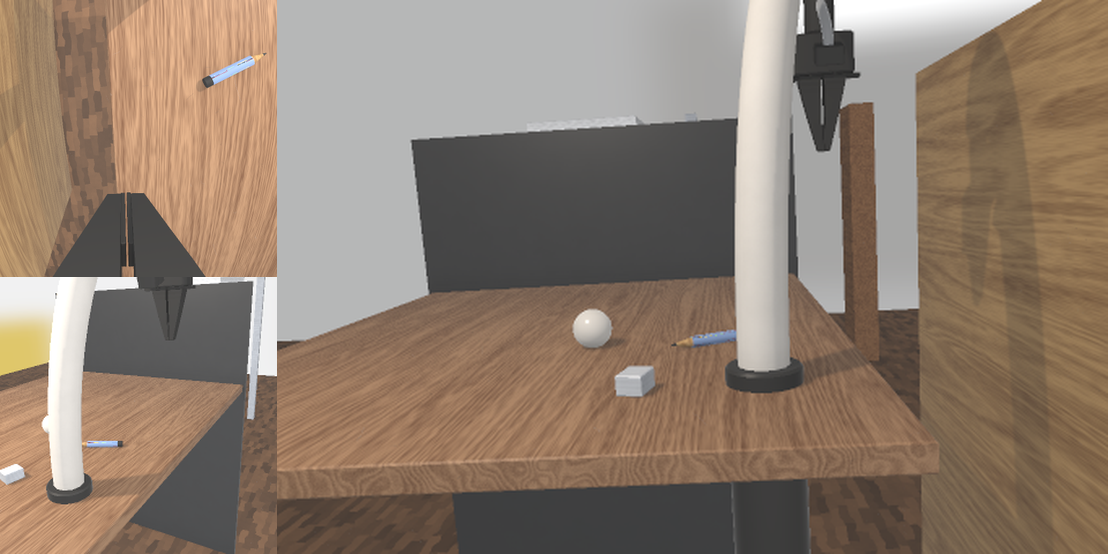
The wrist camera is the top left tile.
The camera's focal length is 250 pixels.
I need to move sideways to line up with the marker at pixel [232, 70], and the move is 16.4cm right.
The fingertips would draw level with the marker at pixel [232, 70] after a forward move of 24.9cm.
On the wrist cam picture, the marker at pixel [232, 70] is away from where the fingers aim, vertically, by 5.8cm up.
